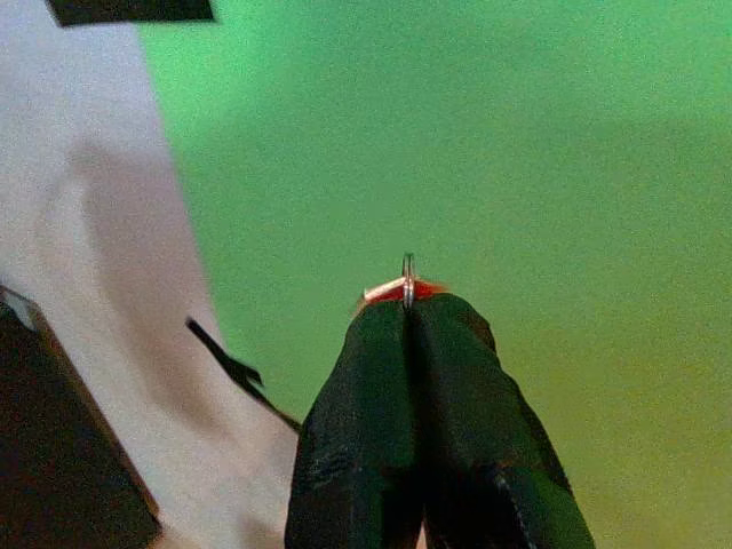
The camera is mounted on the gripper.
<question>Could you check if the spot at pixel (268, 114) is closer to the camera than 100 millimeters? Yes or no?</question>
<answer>no</answer>
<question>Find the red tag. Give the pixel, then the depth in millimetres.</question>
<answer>(405, 284), 108 millimeters</answer>
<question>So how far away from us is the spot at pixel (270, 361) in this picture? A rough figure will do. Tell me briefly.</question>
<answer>The spot at pixel (270, 361) sits about 278 millimeters away.</answer>
